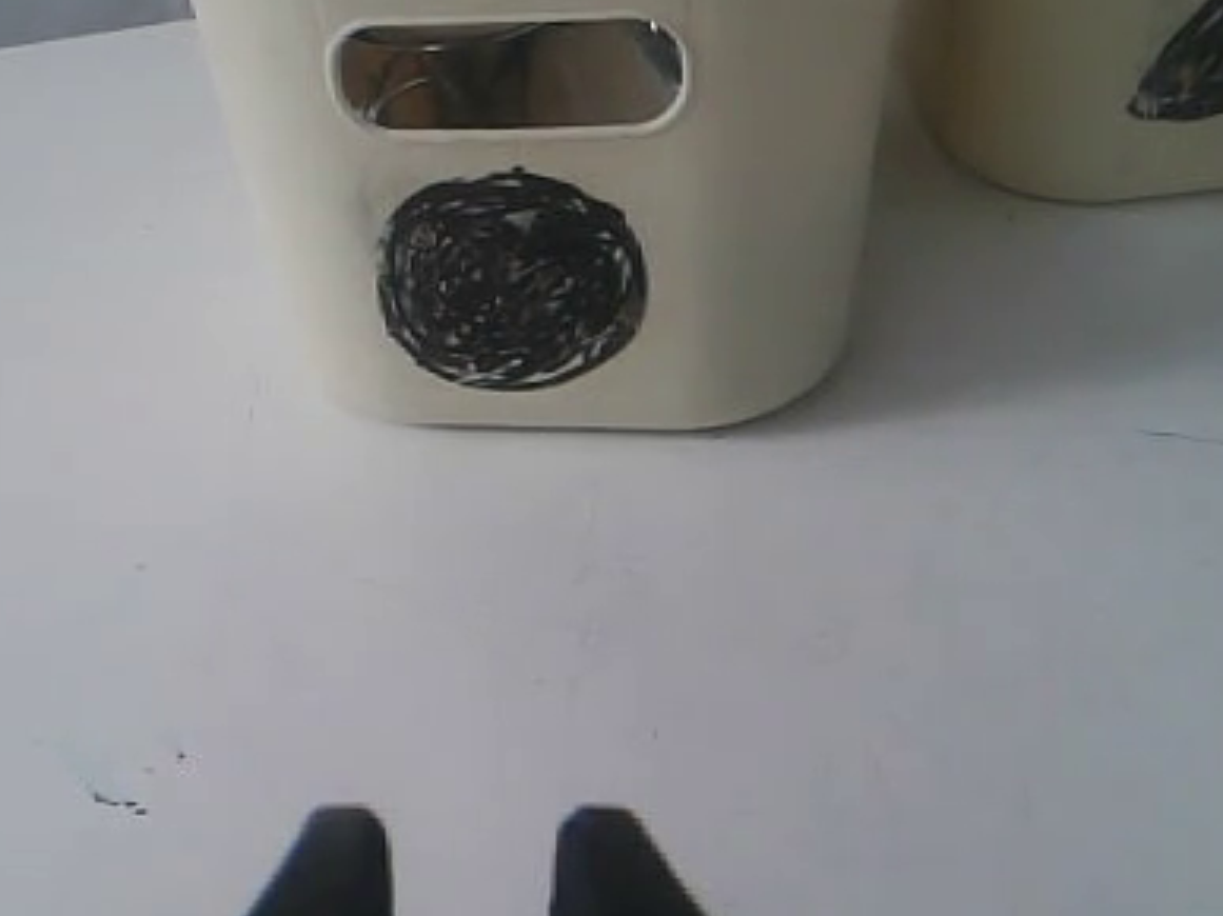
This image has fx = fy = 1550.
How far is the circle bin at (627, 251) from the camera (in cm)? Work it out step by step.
Physical size ≈ 15.7 cm
Opposite edges: (225, 123), (876, 123)
Size in the image = 876 - 225 = 651 px
Distance from the camera = focal length * physical size / size in the image = 1550 * 15.7 / 651 = 37.4 cm
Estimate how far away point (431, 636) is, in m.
0.368
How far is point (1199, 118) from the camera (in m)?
0.461
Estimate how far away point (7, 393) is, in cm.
47.6
